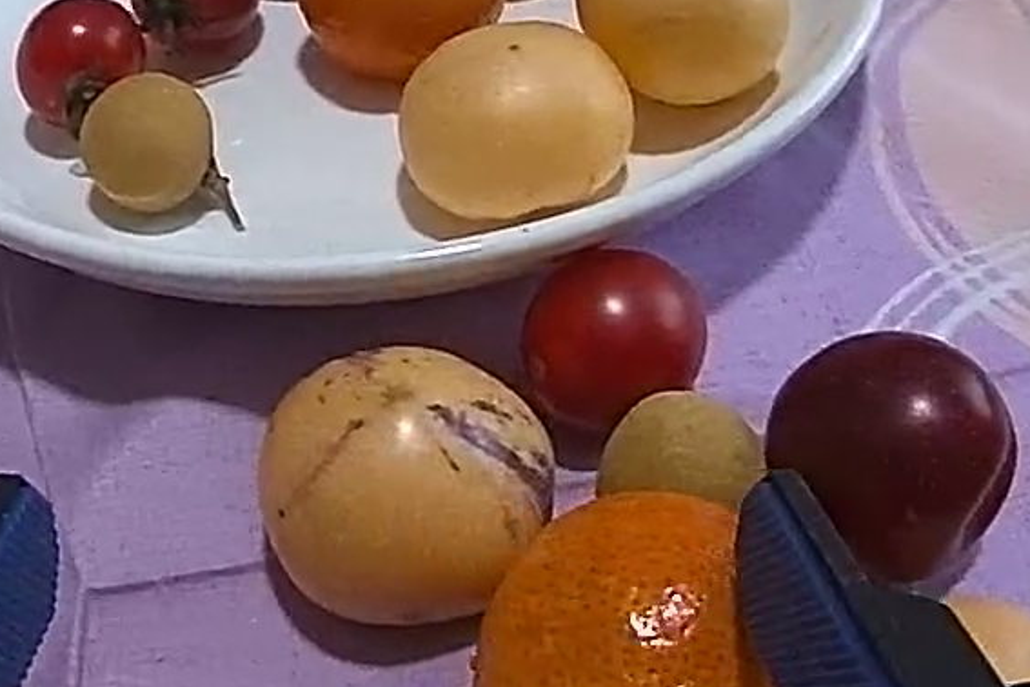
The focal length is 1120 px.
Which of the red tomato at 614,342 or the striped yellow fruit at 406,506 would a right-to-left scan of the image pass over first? The red tomato.
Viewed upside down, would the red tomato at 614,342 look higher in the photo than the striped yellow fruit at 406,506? No.
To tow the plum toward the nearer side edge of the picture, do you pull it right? Yes.
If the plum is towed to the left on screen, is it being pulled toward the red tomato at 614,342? Yes.
